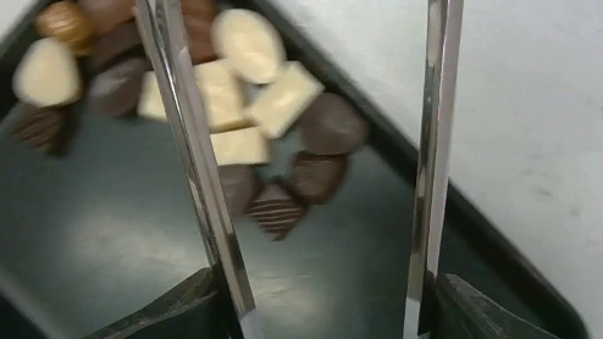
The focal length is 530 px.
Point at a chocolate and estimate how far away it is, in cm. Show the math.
Position in the image: (335, 128)
Opposite edges: (308, 108), (353, 150)
Apparent size = sqrt((353 - 308)**2 + (150 - 108)**2) = 62 px
Actual size ~ 3.1 cm
Depth = focal length * actual size / apparent size = 530 * 3.1 / 62 = 26.5 cm
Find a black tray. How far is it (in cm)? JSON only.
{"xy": [48, 243], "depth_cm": 30.4}
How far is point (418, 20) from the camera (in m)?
0.28
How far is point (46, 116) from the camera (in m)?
0.28
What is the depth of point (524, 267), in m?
0.27
